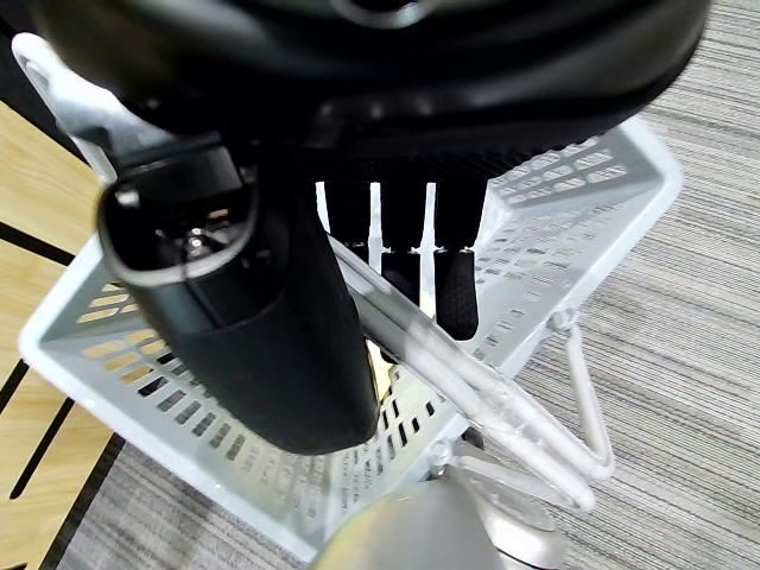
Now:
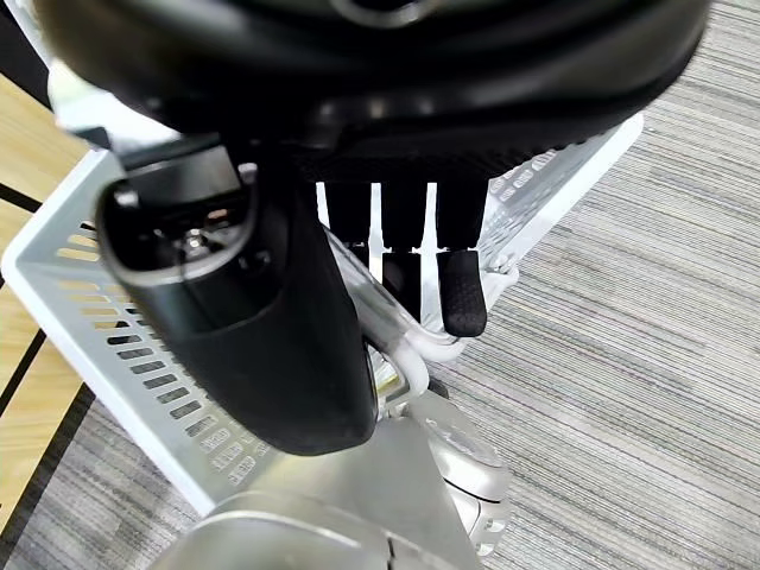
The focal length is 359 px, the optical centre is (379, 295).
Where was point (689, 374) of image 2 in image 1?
[736, 420]
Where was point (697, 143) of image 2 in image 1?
[724, 182]
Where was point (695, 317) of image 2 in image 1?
[737, 360]
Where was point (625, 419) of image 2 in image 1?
[672, 469]
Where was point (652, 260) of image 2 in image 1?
[688, 301]
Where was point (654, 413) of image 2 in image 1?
[703, 463]
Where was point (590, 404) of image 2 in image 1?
[634, 453]
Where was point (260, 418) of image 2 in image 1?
on the gripper
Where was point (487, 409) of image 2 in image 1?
hidden
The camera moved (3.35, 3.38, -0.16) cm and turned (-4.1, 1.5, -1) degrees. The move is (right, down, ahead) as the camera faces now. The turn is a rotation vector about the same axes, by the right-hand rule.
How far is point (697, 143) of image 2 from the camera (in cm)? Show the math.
In image 1: (724, 182)
Lens distortion: small
With the camera's turn undone = (724, 182) rotated by (4.1, -1.5, 1) degrees = (717, 162)
Disparity in x = 717 - 697 = 20 px
Pixels from centre = 717 - 379 = 338 px
Depth = (focal length · move right - pixels from centre · move ahead) / disparity = (359 · 3.35 - 338 · (-0.16)) / 20 = (1202.65 - (-54.08)) / 20 = 1256.73 / 20 = 62.8 cm
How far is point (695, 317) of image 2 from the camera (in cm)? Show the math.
In image 1: (737, 360)
Lens distortion: small
With the camera's turn undone = (737, 360) rotated by (4.1, -1.5, 1) degrees = (714, 338)
Disparity in y = 338 - 317 = 21 px
Pixels from centre = 338 - 295 = 43 px
Depth = (focal length · move down - pixels from centre · move ahead) / disparity = (359 · 3.38 - 43 · (-0.16)) / 21 = (1213.42 - (-6.88)) / 21 = 1220.3 / 21 = 58.1 cm
